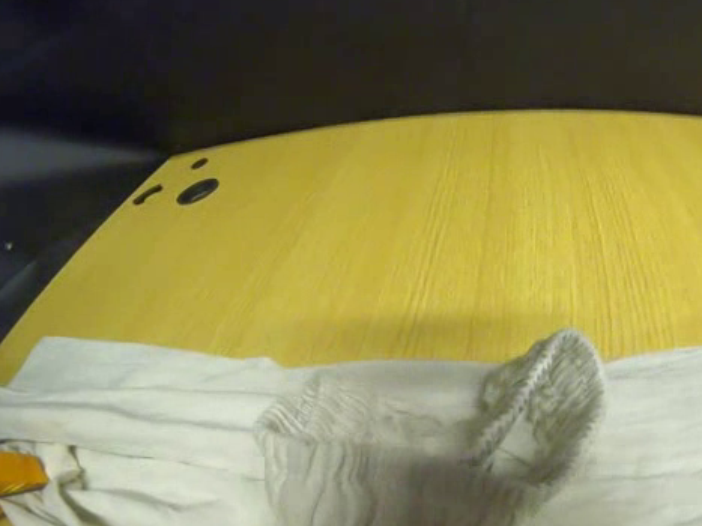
Query: Which lies at the greater depth: the surface at <689, 397> or the surface at <226, 14>?
Result: The surface at <226, 14>.
Query: What's the distance between the surface at <347, 453> and the ribbed waist at <343, 475>? Use inches.
Result: ~0.4 inches.
Query: Does the ribbed waist at <343, 475> sit beyond the 14 inches mark from the camera?
Result: No.
Query: Who's farther from the camera here, the surface at <411, 379> or the surface at <347, 453>?
Result: The surface at <411, 379>.
Query: Work out how far the surface at <457, 490> is from the camera's viewpoint. Use inches.
Result: ~6.0 inches.
Query: does the camera sit more than 3.7 inches from the surface at <81, 508>
Result: Yes.
Query: I'm checking: the surface at <630, 409> further than 13 inches from the camera?
Result: No.
